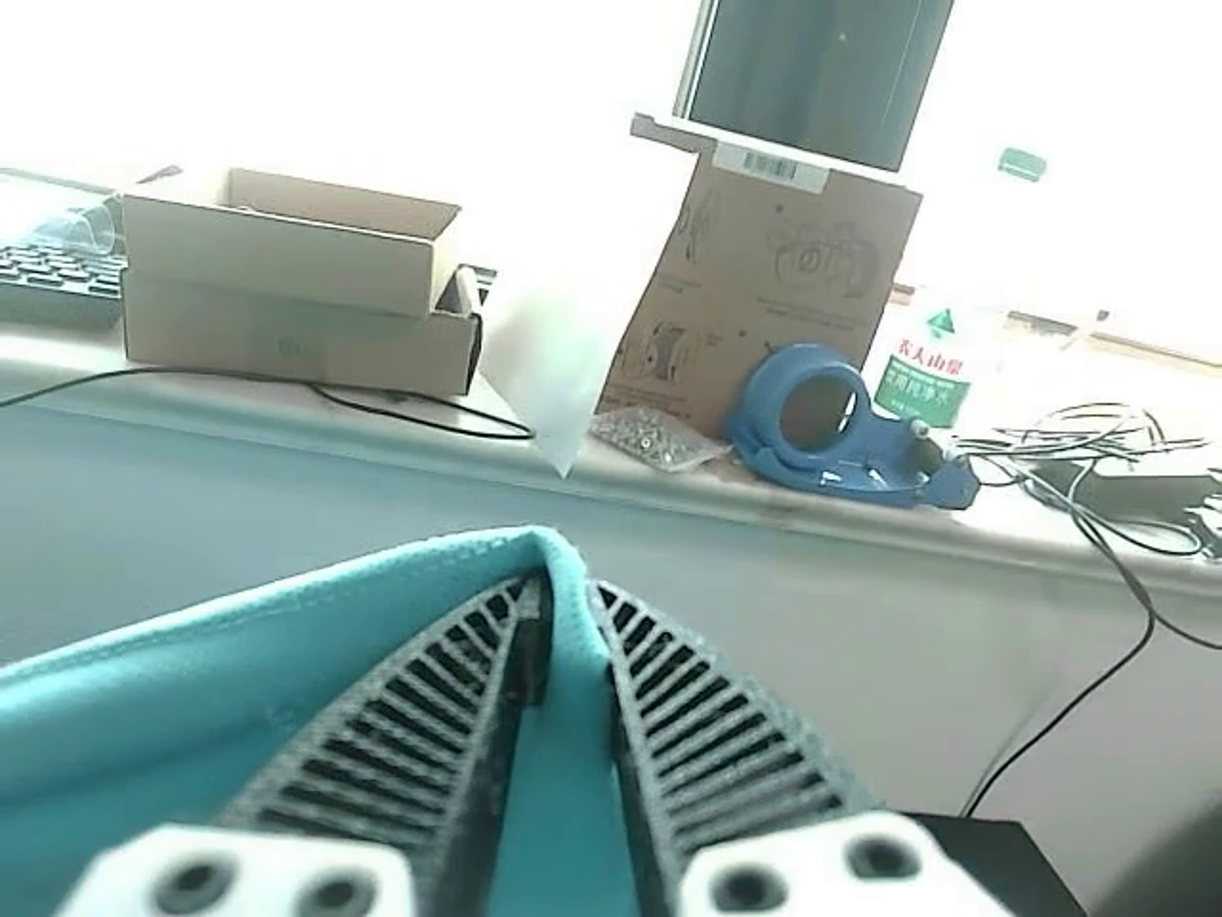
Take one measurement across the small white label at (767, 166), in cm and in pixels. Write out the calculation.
Physical size ≈ 7.8 cm
Opposite edges: (715, 154), (825, 181)
Size in the image = √((825 − 715)² + (181 − 154)²) = 113 px
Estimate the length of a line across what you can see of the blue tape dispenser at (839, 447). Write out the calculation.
Physical size ≈ 14.2 cm
Opposite edges: (752, 376), (912, 506)
Size in the image = √((912 − 752)² + (506 − 376)²) = 206 px
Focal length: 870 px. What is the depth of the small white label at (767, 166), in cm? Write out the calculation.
Depth = focal length × physical size ÷ size in the image = 870 × 7.8 ÷ 113 = 60.1 cm
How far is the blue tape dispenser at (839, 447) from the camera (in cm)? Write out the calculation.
Depth = focal length × physical size ÷ size in the image = 870 × 14.2 ÷ 206 = 60.0 cm
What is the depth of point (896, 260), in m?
0.613
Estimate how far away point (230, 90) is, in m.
0.931
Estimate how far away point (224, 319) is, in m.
0.539
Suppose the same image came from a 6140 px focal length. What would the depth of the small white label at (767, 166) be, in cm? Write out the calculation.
Depth = focal length × physical size ÷ size in the image = 6140 × 7.8 ÷ 113 = 423.8 cm
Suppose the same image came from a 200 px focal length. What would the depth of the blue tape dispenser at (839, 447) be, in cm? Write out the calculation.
Depth = focal length × physical size ÷ size in the image = 200 × 14.2 ÷ 206 = 13.8 cm
